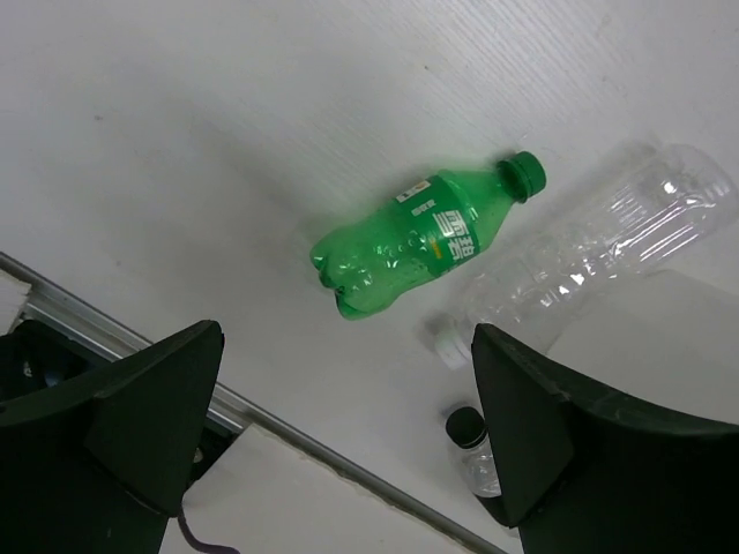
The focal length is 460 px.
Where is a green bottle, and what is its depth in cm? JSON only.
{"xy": [422, 237], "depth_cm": 27.6}
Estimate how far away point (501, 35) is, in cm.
28.0
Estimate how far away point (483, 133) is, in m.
0.30
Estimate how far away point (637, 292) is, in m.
0.35
